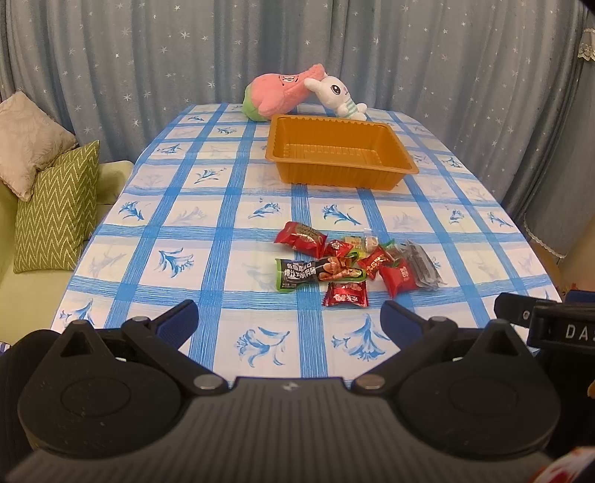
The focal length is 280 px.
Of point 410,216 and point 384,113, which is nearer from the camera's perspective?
point 410,216

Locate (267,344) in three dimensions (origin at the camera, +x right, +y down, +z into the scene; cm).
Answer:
(-2.3, 11.6, 27.7)

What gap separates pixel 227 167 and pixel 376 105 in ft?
2.285

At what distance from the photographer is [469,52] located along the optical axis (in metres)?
0.741

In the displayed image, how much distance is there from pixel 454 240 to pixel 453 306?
14.1 cm

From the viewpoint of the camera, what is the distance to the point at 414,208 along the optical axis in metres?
0.468

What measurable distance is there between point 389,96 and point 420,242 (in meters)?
0.773

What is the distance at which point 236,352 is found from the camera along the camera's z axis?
0.268m

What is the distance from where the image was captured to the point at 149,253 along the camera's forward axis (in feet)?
1.180

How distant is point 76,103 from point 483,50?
1.714 metres

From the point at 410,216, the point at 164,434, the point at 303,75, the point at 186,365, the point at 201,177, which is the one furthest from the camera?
the point at 303,75

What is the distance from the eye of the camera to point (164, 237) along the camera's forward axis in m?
0.385

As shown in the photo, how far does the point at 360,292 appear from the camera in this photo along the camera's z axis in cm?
32.0

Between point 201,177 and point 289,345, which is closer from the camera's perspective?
point 289,345

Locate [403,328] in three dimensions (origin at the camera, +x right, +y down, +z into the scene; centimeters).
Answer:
(4.9, 4.0, 10.6)

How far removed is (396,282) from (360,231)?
12.2cm

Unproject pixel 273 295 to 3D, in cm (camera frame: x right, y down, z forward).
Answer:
(-1.8, 7.2, 32.4)

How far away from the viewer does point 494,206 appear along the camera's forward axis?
0.491 meters

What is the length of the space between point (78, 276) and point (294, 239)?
1.056ft

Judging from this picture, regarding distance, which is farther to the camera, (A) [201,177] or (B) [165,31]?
(B) [165,31]

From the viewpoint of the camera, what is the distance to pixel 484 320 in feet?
0.960

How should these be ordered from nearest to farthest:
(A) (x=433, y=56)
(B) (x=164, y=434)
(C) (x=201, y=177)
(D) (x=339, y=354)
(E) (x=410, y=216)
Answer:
(B) (x=164, y=434) → (D) (x=339, y=354) → (E) (x=410, y=216) → (C) (x=201, y=177) → (A) (x=433, y=56)

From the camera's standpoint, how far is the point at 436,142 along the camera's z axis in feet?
2.335
